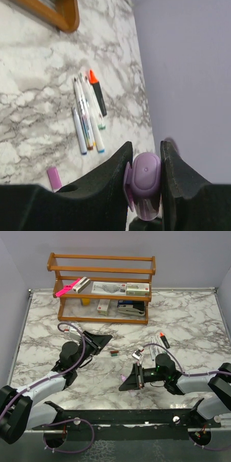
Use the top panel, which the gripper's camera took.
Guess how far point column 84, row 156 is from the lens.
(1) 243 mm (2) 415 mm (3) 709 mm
(2) 415 mm
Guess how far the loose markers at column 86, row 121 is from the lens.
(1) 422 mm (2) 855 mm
(1) 422 mm
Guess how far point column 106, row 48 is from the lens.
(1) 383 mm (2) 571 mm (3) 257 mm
(2) 571 mm
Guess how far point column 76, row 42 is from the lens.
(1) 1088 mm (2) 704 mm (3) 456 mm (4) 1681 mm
(3) 456 mm
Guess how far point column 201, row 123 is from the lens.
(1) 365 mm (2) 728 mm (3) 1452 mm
(2) 728 mm
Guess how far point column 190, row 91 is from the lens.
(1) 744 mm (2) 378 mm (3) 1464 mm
(1) 744 mm
